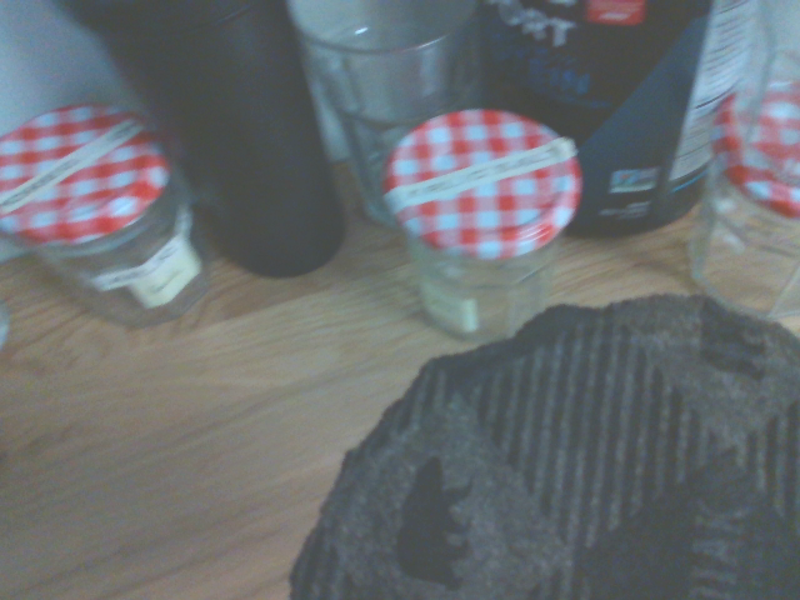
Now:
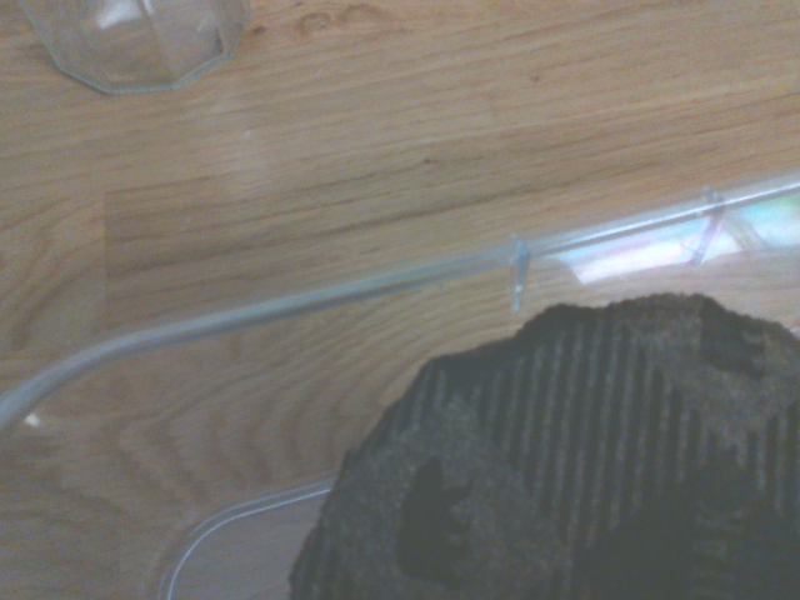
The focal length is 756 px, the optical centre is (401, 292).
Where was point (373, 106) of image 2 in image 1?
[68, 529]
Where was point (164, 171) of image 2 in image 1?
out of view
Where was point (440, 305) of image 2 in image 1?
out of view
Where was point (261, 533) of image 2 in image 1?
out of view
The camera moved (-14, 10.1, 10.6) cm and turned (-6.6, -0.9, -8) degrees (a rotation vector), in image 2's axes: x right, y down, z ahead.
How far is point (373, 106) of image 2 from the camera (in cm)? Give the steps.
In image 1: (68, 529)
Lens distortion: small
Without the rotation = (68, 529) rotated by (6.6, 0.9, 8) degrees = (67, 390)
Shift in x = 67 - 373 = -306 px
Pixels from centre = 67 - 401 = -334 px
Depth = (focal length * move right - pixels from centre * move ahead) / shift = (756 * (-14) - (-334) * 10.6) / (-306) = (-10584 - (-3540.4)) / (-306) = -7043.6 / (-306) = 23.0 cm
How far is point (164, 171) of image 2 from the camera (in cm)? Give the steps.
In image 1: out of view, so can't triangulate
Depth by eye ~ 22.6 cm
